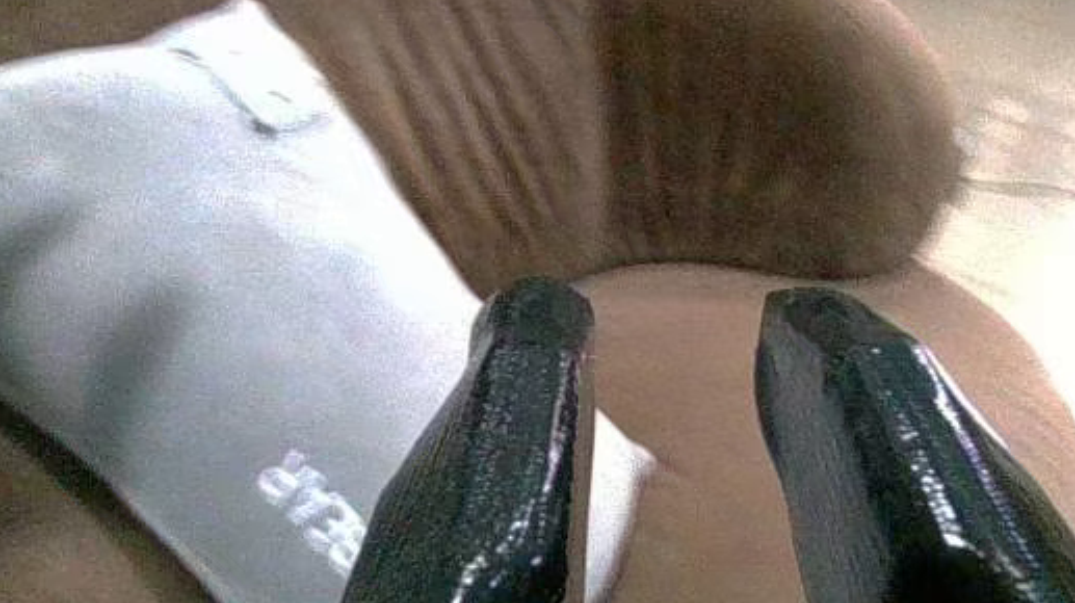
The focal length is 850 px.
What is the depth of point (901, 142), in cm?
72.2
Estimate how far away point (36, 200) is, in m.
0.373
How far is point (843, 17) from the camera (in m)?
0.717
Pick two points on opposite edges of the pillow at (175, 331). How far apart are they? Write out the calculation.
Physical size ≈ 22.7 cm
Opposite edges: (70, 446), (358, 133)
Size in the image = √((358 − 70)² + (446 − 133)²) = 425 px
